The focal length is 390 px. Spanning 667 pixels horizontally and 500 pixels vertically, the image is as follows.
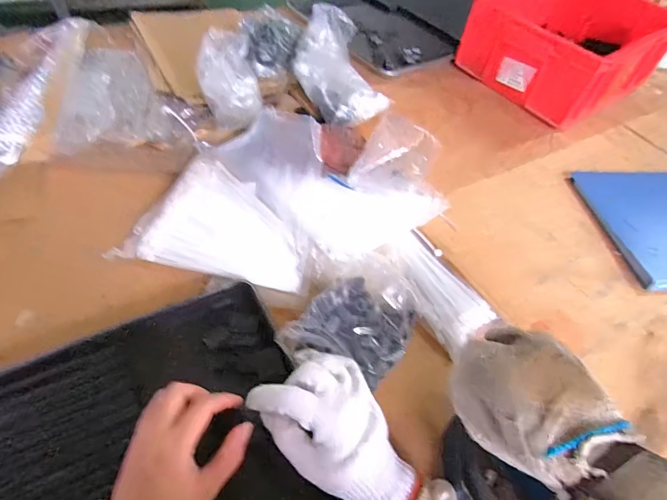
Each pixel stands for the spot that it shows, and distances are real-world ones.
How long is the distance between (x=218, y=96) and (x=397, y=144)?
29.4 cm

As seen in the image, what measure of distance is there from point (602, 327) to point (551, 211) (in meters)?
0.203

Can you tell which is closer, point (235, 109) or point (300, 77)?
point (235, 109)

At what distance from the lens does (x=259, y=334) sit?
0.451m

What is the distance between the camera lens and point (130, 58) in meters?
0.757

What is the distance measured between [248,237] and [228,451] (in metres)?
0.275

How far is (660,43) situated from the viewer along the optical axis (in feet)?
2.707

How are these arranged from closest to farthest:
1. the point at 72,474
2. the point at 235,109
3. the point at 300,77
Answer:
the point at 72,474, the point at 235,109, the point at 300,77

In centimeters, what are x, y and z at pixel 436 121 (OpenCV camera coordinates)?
(20.3, -25.5, 77.1)

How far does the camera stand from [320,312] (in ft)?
1.519

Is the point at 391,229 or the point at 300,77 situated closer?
the point at 391,229

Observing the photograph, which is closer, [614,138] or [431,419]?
[431,419]

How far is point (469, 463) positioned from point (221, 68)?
621 mm

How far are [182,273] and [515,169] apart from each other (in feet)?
1.914

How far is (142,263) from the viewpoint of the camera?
1.659 feet

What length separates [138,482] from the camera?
305 millimetres

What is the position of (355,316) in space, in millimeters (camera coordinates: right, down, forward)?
(26, 78, 460)

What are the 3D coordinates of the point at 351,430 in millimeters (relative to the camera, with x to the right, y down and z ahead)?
(14, 147, 318)

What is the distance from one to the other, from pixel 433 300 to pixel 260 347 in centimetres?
22.5

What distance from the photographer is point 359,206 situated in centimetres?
55.9

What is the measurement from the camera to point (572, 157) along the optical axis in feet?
2.407

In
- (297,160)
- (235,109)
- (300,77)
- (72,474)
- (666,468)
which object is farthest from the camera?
(300,77)

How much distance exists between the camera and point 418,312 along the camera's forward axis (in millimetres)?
480
